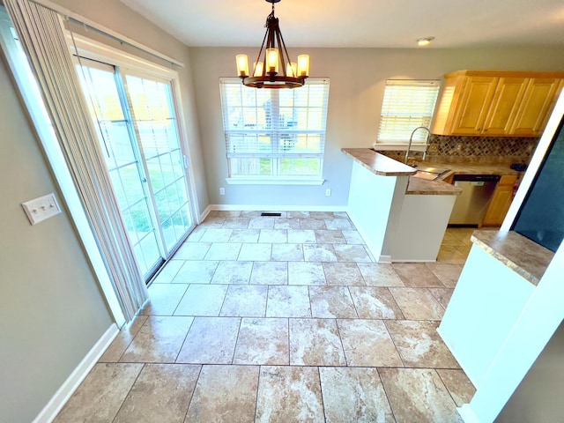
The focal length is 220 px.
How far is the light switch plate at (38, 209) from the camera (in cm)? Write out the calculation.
Endpoints: (26, 215), (57, 201)
True size ≈ 18.7 cm
Apparent size = sqrt((57 - 26)^2 + (215 - 201)^2) = 34 px
Distance = focal length * true size / apparent size = 220 * 18.7 / 34 = 121.0 cm
